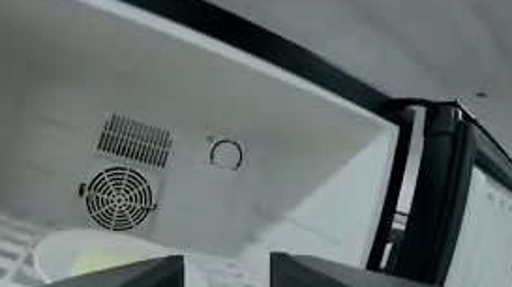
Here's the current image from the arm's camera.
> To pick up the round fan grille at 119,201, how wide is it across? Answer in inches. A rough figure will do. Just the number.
3
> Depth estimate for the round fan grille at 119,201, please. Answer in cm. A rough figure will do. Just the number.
33
